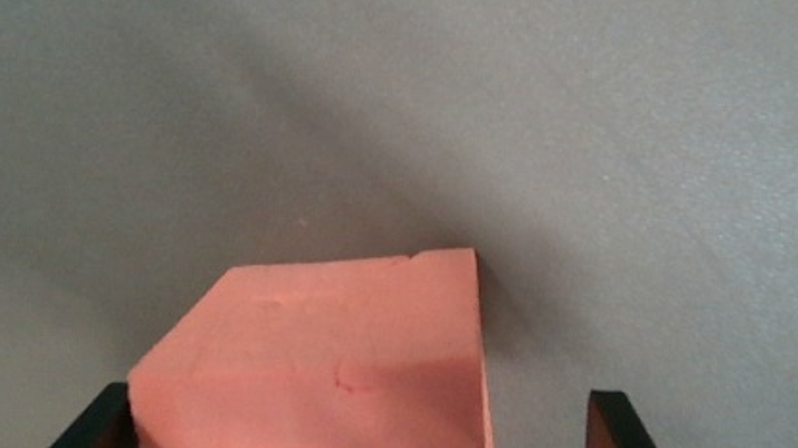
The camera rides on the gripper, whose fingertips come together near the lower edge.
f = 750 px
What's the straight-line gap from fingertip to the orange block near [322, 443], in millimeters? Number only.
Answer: 38
